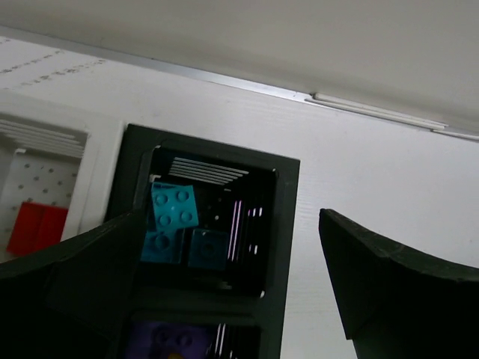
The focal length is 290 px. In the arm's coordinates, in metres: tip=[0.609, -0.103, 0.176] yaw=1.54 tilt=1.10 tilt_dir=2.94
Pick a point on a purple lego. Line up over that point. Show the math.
Purple lego: at (153, 339)
Spot straight below the gripper: (201, 223)
Error right in the image ~ -0.033 m
Error up in the image ~ -0.076 m
Image right, in the arm's axes = (cos(yaw), sin(yaw)) = (cos(1.54), sin(1.54)) = (0.031, 1.000)
Image up, in the arm's axes = (-sin(yaw), cos(yaw)) = (-1.000, 0.031)
Move = error right * image right + error up * image up = -0.033 * (0.031, 1.000) + (-0.076) * (-1.000, 0.031) = (0.075, -0.035) m
New position = tip + move = (0.609, -0.103) + (0.075, -0.035) = (0.684, -0.138) m
Distance to move = sqrt(0.075**2 + (-0.035)**2) = 0.083 m
Lined up to begin with (within 0.02 m)? 0.083 >= 0.02, so no
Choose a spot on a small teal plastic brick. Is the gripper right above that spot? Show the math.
Small teal plastic brick: at (208, 250)
Spot straight below the gripper: (201, 223)
Error right in the image ~ 0.010 m
Error up in the image ~ -0.021 m
Image right, in the arm's axes = (cos(yaw), sin(yaw)) = (cos(1.54), sin(1.54)) = (0.031, 1.000)
Image up, in the arm's axes = (-sin(yaw), cos(yaw)) = (-1.000, 0.031)
Move = error right * image right + error up * image up = 0.010 * (0.031, 1.000) + (-0.021) * (-1.000, 0.031) = (0.021, 0.009) m
New position = tip + move = (0.609, -0.103) + (0.021, 0.009) = (0.630, -0.094) m
Distance to move = sqrt(0.021**2 + 0.009**2) = 0.023 m
Lined up (within 0.02 m)? 0.023 >= 0.02, so no
